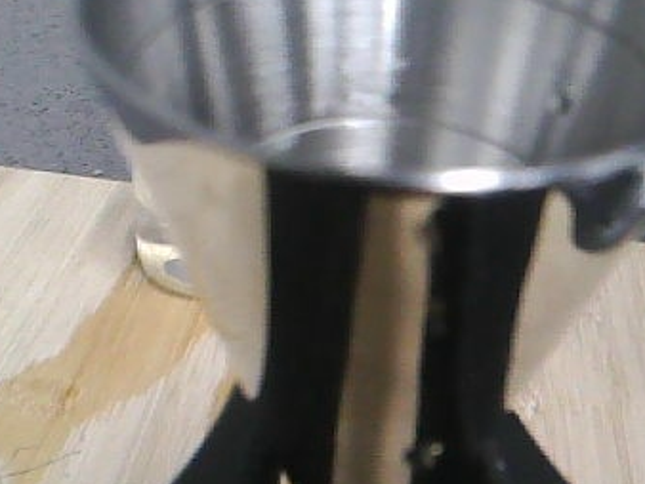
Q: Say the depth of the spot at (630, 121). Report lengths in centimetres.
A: 9.3 cm.
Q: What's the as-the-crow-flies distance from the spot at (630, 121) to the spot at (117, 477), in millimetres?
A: 173 mm.
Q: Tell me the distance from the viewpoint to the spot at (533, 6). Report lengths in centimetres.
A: 10.1 cm.
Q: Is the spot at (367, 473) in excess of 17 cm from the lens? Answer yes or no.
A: No.
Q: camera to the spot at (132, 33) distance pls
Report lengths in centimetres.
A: 8.7 cm.
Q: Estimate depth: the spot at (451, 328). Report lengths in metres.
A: 0.072 m.
